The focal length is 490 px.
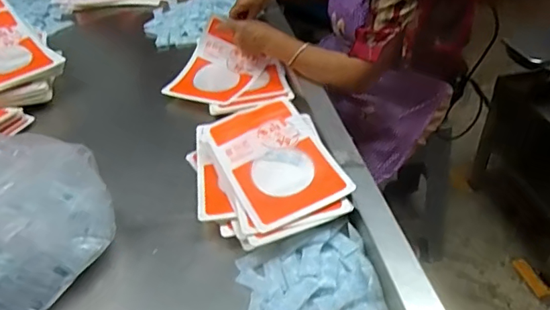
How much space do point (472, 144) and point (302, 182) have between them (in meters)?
1.076

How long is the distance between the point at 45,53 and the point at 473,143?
51.97 inches

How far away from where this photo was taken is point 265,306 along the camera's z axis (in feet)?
2.164

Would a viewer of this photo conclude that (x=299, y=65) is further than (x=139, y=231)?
Yes

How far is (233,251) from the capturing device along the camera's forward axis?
74.9 centimetres

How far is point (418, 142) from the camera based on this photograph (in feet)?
3.631

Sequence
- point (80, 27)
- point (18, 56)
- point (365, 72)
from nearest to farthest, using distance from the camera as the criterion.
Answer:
1. point (365, 72)
2. point (18, 56)
3. point (80, 27)

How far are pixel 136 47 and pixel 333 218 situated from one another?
3.172 ft

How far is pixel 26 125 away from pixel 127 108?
1.673 feet

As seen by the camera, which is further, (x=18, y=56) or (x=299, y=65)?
(x=18, y=56)

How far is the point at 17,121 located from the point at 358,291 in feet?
2.478

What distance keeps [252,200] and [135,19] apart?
866mm

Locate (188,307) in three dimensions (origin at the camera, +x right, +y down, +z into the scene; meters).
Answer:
(-0.122, 0.214, 0.686)

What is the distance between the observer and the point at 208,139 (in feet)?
2.799

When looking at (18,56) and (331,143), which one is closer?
(331,143)

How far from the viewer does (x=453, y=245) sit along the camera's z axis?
1.474 meters

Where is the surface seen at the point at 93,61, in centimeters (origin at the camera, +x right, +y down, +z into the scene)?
(-50.5, -26.1, 136.3)

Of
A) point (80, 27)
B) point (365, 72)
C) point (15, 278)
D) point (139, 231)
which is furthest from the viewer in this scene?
point (80, 27)

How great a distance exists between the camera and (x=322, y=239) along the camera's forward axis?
731mm

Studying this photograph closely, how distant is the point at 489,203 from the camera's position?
1.613 metres

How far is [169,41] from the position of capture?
122.7 centimetres

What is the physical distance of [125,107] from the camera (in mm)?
1503

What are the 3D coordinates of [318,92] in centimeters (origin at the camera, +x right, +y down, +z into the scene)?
(8.4, -12.1, 95.2)
